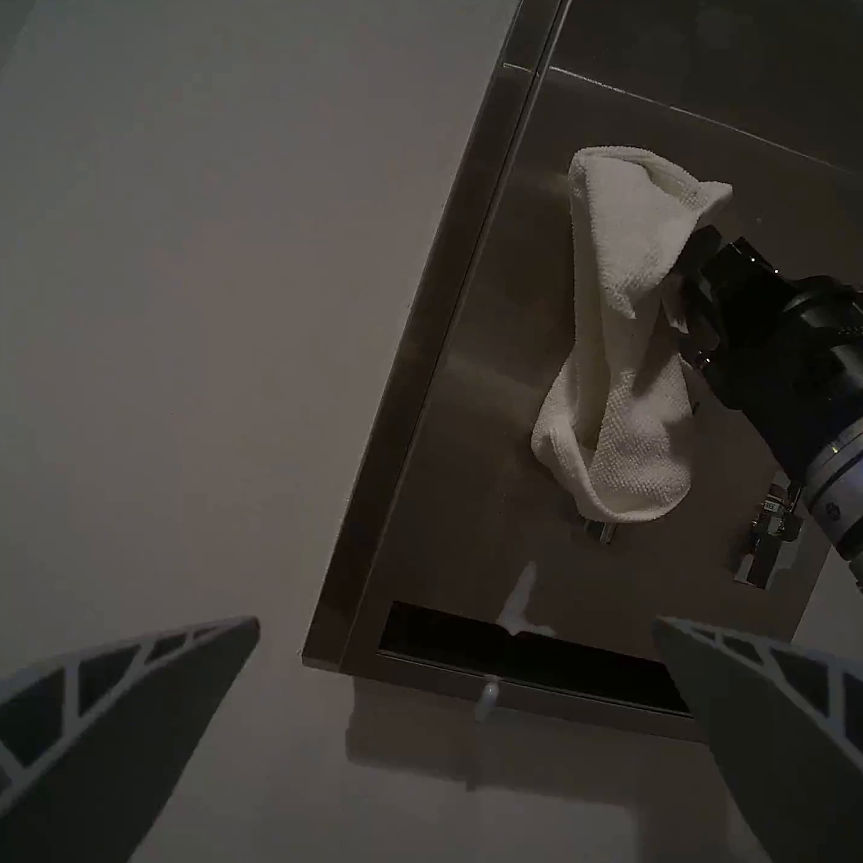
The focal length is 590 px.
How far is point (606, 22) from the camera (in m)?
0.309
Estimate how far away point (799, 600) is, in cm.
39.6
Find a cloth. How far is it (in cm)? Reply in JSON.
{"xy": [614, 350], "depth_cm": 29.5}
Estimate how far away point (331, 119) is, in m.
0.361
